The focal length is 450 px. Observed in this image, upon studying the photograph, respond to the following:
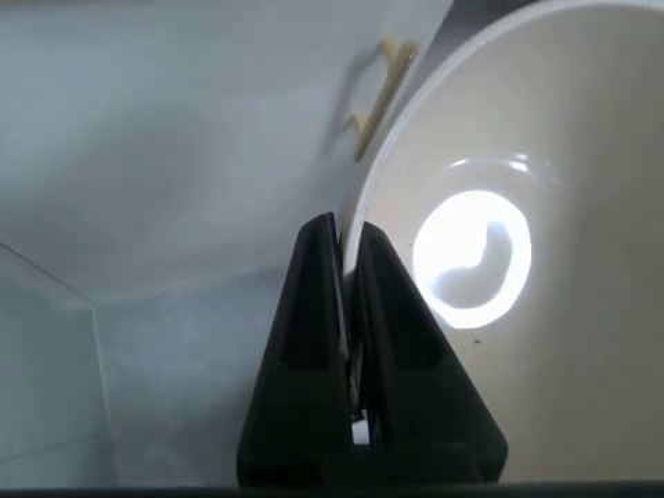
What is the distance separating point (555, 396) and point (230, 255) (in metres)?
0.577

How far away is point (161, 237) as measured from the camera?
1.823 ft

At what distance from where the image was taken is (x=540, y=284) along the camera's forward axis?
192 millimetres

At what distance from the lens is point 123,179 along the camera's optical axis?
404 mm

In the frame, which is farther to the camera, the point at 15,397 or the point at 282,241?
the point at 282,241

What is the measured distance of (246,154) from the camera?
42.3 centimetres

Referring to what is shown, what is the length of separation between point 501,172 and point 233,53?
19.6 cm

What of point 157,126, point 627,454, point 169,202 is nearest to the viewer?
point 627,454

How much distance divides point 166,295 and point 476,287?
0.734 metres

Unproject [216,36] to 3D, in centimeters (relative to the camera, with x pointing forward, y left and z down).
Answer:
(27.3, 7.1, -13.0)

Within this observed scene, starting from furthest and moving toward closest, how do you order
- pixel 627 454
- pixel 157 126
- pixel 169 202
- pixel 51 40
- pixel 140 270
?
pixel 140 270 > pixel 169 202 > pixel 157 126 > pixel 51 40 > pixel 627 454

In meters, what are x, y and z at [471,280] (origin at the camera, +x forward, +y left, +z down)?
(0.189, -0.057, 0.013)

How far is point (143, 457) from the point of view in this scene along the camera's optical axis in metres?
0.755

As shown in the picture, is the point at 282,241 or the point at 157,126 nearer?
the point at 157,126

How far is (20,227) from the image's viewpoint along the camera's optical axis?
0.436 m

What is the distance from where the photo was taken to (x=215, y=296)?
84.3cm

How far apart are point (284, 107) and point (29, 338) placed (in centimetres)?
47.5

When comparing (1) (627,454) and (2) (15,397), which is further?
(2) (15,397)

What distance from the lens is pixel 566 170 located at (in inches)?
6.98

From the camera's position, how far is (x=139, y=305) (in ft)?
2.644

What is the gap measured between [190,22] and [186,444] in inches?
28.58

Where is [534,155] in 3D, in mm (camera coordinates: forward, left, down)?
(175, -76, -35)

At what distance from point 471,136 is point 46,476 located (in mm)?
632
